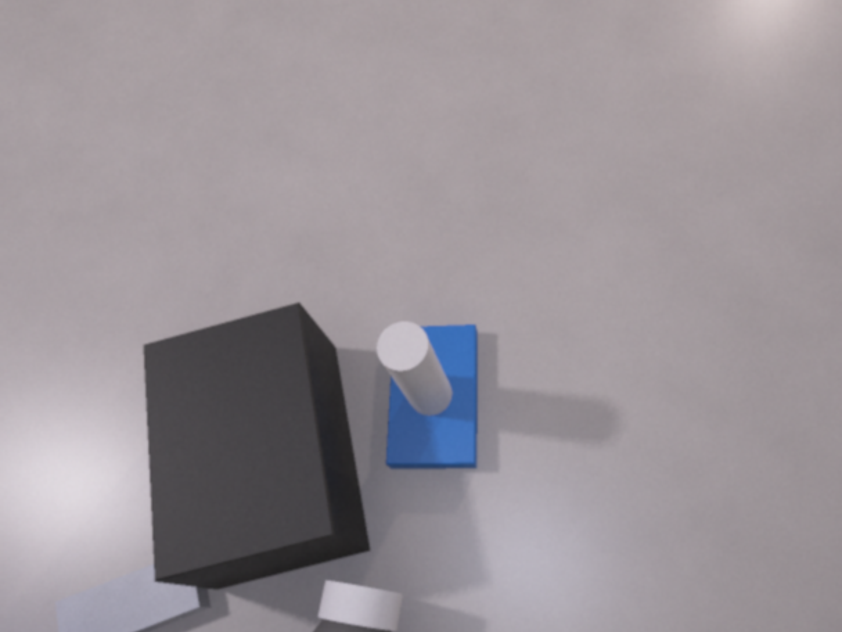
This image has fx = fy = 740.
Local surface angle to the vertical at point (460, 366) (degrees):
90
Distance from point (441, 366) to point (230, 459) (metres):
0.089
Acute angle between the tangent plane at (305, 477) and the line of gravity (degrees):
90
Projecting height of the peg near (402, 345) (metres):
0.061
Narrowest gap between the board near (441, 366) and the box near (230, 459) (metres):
0.015
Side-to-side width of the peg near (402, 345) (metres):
0.019
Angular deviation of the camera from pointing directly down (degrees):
25
